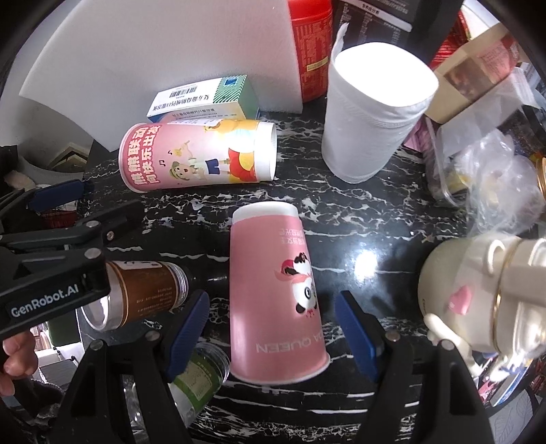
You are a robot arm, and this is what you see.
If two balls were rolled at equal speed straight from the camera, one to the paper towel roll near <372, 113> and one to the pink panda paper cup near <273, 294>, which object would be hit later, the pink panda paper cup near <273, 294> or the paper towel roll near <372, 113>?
the pink panda paper cup

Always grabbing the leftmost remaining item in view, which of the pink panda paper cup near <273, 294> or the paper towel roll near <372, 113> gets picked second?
the paper towel roll

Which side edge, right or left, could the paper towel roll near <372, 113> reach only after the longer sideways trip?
left

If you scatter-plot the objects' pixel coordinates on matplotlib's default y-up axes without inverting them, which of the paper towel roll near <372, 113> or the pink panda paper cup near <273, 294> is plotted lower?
the paper towel roll

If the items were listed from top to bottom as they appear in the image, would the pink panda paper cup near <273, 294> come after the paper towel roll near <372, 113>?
yes

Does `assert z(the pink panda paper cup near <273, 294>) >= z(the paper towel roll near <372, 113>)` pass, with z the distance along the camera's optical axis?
yes

